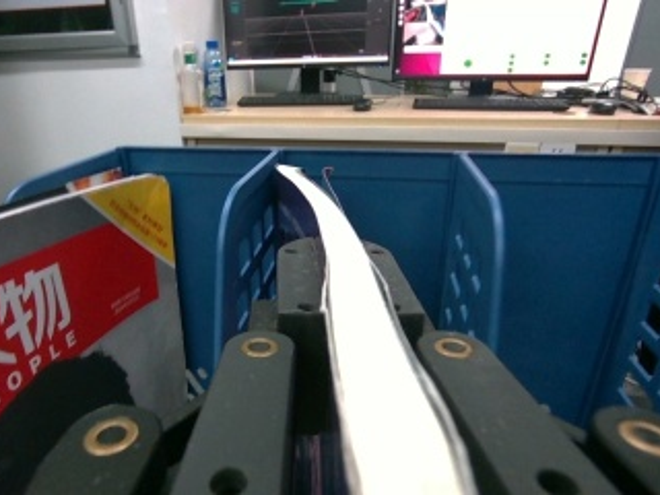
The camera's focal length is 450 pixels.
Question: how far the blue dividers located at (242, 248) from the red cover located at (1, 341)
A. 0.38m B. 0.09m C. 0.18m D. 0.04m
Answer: B

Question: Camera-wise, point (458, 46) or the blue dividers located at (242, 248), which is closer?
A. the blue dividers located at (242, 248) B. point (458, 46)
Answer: A

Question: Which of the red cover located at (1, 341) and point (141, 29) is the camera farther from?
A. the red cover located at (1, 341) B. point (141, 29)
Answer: B

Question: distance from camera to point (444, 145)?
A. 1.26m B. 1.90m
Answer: A

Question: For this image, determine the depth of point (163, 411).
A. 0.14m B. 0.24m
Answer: B

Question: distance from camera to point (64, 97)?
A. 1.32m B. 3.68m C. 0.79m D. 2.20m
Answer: A

